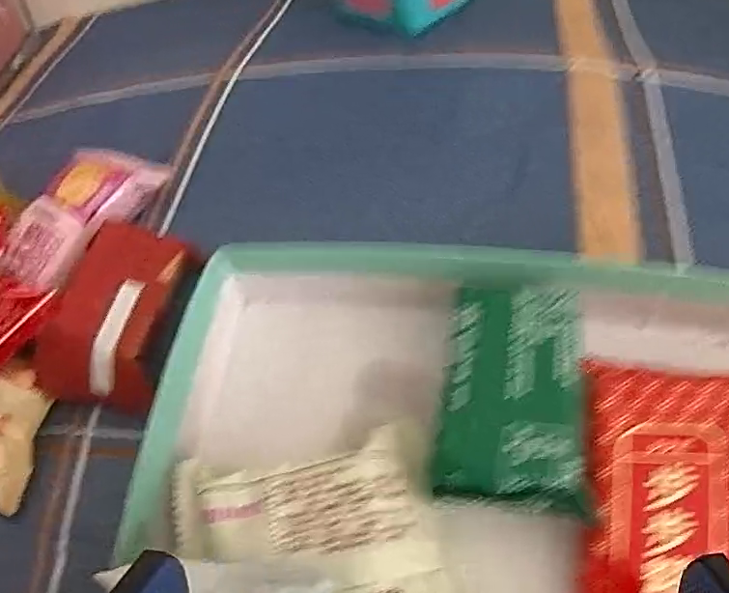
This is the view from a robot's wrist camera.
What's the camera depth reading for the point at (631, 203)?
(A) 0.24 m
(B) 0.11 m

A

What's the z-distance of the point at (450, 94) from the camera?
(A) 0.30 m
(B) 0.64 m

A

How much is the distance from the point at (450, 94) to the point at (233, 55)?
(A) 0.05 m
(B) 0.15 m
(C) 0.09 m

B

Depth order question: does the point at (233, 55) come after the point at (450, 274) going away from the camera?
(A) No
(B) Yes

B

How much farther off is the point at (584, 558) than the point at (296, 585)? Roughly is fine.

0.02 m.

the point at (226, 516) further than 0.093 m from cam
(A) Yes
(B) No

A

